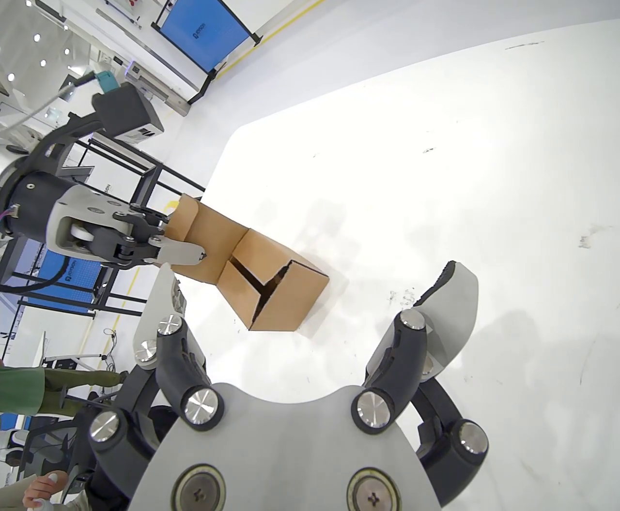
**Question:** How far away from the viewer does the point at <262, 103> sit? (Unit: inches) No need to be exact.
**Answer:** 91

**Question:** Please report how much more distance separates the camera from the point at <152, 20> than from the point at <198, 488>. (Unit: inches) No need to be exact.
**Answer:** 117

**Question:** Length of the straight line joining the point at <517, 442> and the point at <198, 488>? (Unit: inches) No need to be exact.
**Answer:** 8

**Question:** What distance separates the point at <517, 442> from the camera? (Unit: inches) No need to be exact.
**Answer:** 5

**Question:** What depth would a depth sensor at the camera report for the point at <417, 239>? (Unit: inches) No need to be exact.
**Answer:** 9

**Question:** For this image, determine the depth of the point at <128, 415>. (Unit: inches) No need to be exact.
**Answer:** 3

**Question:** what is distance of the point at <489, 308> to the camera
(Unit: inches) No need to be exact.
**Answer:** 7

